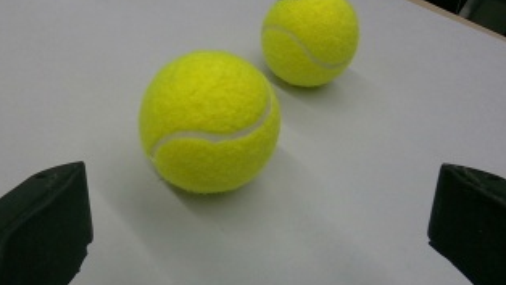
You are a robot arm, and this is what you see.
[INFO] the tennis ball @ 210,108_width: 6.1 cm
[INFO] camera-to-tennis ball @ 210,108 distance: 13.7 cm
